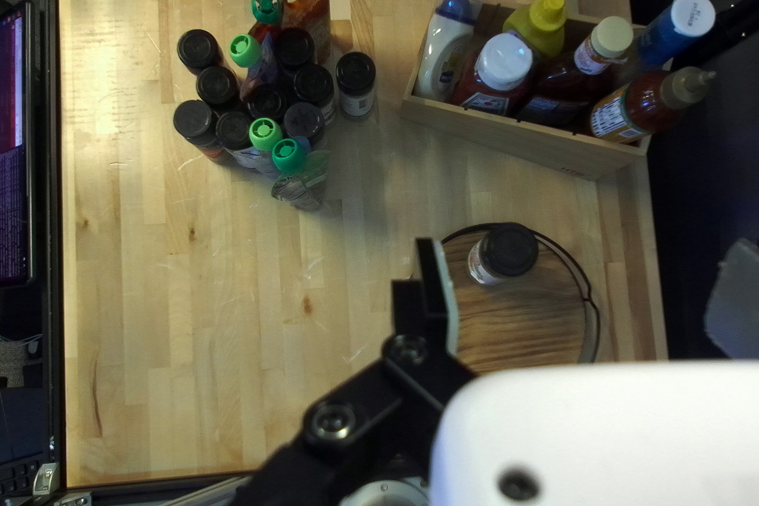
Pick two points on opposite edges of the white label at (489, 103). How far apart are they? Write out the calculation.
Physical size: about 4.9 cm
Opposite edges: (465, 99), (507, 107)
Size in the image = sqrt((507 - 465)^2 + (107 - 99)^2) = 43 px
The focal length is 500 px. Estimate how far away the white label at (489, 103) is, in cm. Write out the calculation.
Distance = focal length * physical size / size in the image = 500 * 4.9 / 43 = 57.0 cm
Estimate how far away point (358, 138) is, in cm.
65.7
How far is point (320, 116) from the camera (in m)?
0.542
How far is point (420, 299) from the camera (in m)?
0.127
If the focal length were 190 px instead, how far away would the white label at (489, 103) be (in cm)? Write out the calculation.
Distance = focal length * physical size / size in the image = 190 * 4.9 / 43 = 21.7 cm
